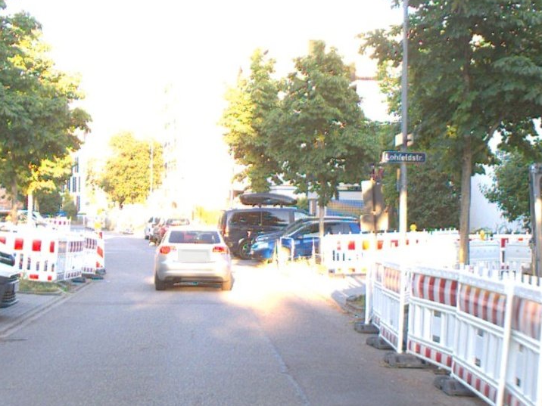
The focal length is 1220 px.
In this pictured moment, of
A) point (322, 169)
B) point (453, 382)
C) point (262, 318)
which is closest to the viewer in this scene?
point (453, 382)

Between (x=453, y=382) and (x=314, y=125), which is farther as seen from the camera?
(x=314, y=125)

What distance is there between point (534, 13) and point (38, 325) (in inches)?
420

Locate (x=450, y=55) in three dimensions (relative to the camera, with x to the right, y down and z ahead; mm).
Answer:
(3484, -2745, 24024)

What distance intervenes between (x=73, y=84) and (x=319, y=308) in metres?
18.6

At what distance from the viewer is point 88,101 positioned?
3957cm

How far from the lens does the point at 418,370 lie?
43.0ft

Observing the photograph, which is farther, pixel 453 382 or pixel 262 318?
pixel 262 318

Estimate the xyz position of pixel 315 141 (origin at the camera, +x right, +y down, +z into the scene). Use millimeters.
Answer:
(1472, -1953, 40965)

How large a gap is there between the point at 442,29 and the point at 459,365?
40.6 ft

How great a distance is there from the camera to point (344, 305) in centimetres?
2365

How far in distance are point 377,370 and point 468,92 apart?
11.2 m

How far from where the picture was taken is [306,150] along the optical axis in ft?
137

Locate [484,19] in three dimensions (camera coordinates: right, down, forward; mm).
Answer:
(3869, -3189, 22428)

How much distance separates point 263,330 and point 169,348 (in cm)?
299

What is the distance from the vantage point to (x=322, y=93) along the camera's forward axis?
3962 cm

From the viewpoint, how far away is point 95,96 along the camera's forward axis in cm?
3960

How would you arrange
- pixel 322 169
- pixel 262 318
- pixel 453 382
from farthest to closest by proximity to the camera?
pixel 322 169
pixel 262 318
pixel 453 382

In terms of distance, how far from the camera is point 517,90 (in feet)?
72.7

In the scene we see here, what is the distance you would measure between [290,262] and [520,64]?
63.8 ft

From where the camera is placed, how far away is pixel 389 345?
15627mm

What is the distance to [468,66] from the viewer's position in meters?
23.3
